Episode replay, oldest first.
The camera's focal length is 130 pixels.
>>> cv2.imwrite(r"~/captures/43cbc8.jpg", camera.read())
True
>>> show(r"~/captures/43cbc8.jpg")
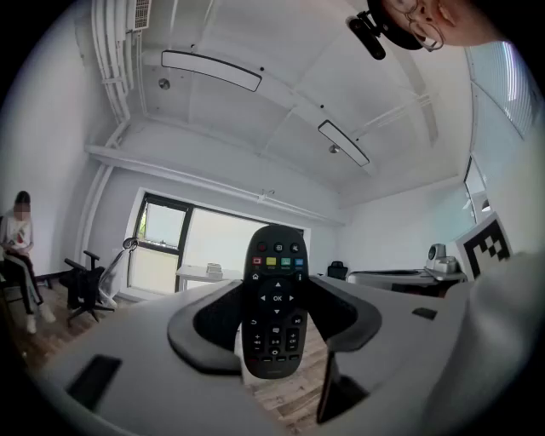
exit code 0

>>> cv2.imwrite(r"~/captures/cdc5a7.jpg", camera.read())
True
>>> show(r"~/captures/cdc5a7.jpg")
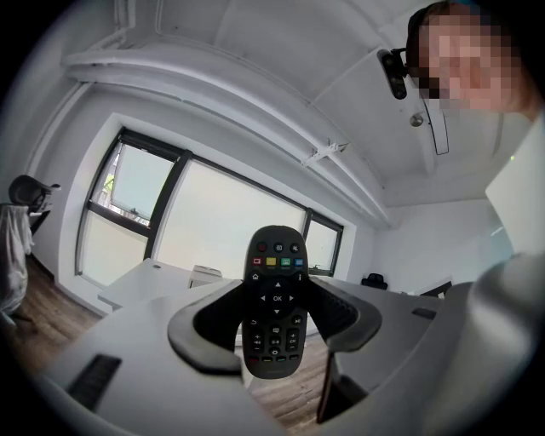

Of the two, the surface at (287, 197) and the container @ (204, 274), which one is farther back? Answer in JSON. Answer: {"estimate": "surface at (287, 197)"}
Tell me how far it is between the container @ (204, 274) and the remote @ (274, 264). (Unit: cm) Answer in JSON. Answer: {"estimate_cm": 81}
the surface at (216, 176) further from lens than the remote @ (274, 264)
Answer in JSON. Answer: {"estimate": true}
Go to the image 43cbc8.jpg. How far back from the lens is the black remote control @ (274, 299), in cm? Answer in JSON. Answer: {"estimate_cm": 8}
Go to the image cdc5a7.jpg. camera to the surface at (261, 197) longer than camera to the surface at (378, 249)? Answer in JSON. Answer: {"estimate": false}
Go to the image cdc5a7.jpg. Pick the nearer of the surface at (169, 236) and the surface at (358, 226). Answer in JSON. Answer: {"estimate": "surface at (169, 236)"}
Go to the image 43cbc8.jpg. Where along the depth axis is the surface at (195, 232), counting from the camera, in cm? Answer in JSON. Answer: {"estimate_cm": 212}
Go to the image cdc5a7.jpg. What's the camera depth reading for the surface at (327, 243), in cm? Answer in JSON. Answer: {"estimate_cm": 204}
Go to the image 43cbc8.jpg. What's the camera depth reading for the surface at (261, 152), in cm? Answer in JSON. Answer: {"estimate_cm": 246}
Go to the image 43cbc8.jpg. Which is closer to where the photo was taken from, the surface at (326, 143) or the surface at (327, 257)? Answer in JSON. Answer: {"estimate": "surface at (326, 143)"}
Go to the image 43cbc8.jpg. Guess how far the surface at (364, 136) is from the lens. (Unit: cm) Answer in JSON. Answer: {"estimate_cm": 201}
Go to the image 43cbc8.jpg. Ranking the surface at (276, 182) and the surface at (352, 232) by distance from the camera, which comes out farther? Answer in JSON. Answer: {"estimate": "surface at (352, 232)"}
